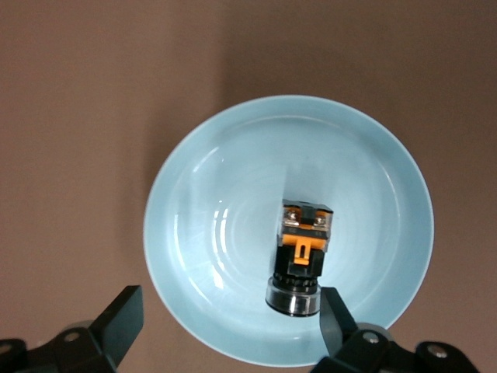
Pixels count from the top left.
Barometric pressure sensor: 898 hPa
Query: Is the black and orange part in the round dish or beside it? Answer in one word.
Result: In
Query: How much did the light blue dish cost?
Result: Can't tell from the photo.
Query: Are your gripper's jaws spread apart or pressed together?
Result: They are spread apart.
Query: fingertip offset to the orange switch at column 301, row 257 in gripper frame in centimeters? Format: JSON Positive means right and up and forward.
Result: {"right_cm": 4.0, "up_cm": 2.2, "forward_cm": 1.2}
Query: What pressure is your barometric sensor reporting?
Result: The barometric sensor reports 898 hPa.
